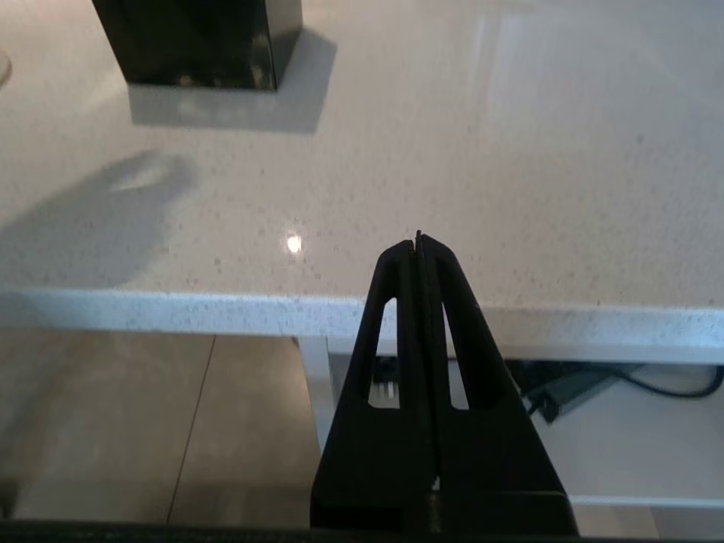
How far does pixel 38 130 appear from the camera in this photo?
34.2 centimetres

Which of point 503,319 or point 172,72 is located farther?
point 172,72

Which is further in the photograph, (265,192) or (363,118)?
(363,118)

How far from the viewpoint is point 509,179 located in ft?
1.03

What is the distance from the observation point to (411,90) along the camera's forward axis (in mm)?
375

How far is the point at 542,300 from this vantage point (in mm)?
261

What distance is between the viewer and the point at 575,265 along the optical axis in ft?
0.90

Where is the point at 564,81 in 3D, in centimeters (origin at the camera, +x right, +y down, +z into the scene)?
(16.4, -15.3, 38.7)

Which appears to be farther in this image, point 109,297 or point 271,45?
point 271,45

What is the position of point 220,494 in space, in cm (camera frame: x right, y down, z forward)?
(-29.6, 46.9, 103.0)

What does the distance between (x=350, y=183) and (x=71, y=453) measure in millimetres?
1099

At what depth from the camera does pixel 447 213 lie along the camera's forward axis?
0.970 feet

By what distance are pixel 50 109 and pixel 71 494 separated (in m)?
0.98

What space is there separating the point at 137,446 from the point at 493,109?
1.07 meters

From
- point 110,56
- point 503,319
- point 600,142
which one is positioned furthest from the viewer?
point 110,56

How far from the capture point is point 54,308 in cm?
27.9

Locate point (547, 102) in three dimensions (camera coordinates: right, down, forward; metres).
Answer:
(0.142, -0.129, 0.369)

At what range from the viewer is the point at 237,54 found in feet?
1.21

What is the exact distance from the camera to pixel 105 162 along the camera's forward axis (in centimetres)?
32.1

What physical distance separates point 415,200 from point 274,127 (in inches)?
4.63

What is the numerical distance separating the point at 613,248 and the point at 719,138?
15.3cm

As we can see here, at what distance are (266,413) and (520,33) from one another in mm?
950

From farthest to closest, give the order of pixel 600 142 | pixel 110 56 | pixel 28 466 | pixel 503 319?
pixel 28 466 > pixel 110 56 > pixel 600 142 > pixel 503 319
